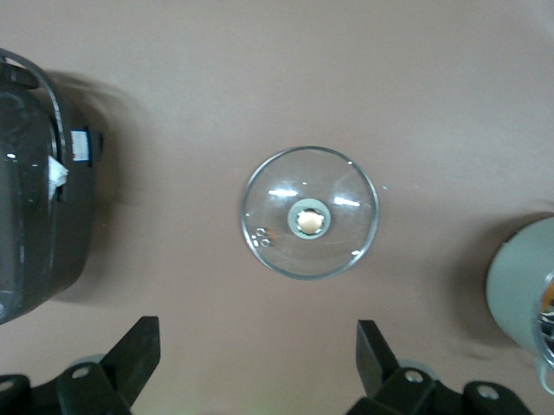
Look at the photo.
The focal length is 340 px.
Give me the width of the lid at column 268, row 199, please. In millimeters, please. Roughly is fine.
Around 245 millimetres across.
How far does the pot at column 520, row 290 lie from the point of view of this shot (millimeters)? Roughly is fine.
I'd say 506 millimetres.
